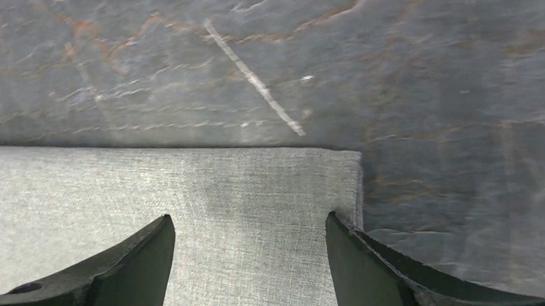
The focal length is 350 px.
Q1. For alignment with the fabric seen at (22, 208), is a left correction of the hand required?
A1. yes

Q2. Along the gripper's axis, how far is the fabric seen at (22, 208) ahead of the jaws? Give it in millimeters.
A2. 48 mm

